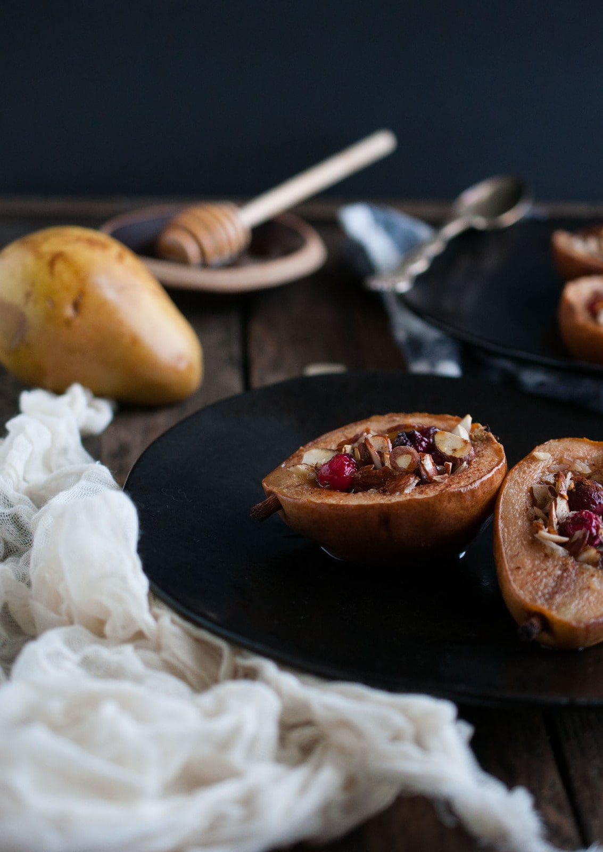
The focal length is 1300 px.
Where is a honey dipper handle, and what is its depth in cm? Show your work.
Location: (317, 178)
Edges: (242, 219), (394, 136)
Size in pixels = sqrt((394 - 242)^2 + (219 - 136)^2) = 173 px
Physical size: about 9.2 cm
Depth = focal length * physical size / size in pixels = 1300 * 9.2 / 173 = 69.1 cm
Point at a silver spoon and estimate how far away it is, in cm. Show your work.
Location: (460, 218)
Edges: (370, 288), (523, 182)
Size in pixels = sqrt((523 - 370)^2 + (288 - 182)^2) = 186 px
Physical size: about 10.0 cm
Depth = focal length * physical size / size in pixels = 1300 * 10.0 / 186 = 69.9 cm
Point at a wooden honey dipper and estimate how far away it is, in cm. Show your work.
Location: (237, 222)
Edges: (162, 256), (395, 139)
Size in pixels = sqrt((395 - 162)^2 + (256 - 139)^2) = 261 px
Physical size: about 13.1 cm
Depth = focal length * physical size / size in pixels = 1300 * 13.1 / 261 = 65.2 cm
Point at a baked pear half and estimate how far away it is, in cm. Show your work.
Location: (389, 486)
Edges: (254, 507), (504, 471)
Size in pixels = sqrt((504 - 254)^2 + (507 - 471)^2) = 253 px
Physical size: about 8.6 cm
Depth = focal length * physical size / size in pixels = 1300 * 8.6 / 253 = 44.2 cm
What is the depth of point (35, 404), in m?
0.505
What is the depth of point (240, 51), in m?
0.734
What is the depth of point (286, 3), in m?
0.722
